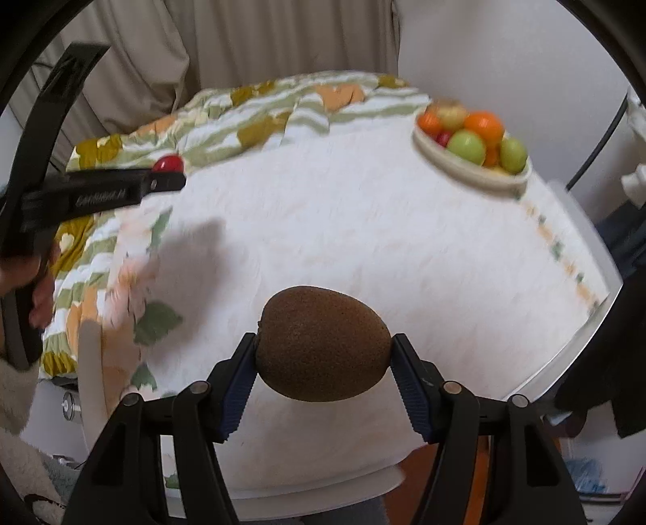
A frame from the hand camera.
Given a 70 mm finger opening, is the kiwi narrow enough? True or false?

true

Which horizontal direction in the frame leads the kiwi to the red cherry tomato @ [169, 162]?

left

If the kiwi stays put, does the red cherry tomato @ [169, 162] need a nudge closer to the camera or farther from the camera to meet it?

closer

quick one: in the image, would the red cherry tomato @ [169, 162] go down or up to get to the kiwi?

down

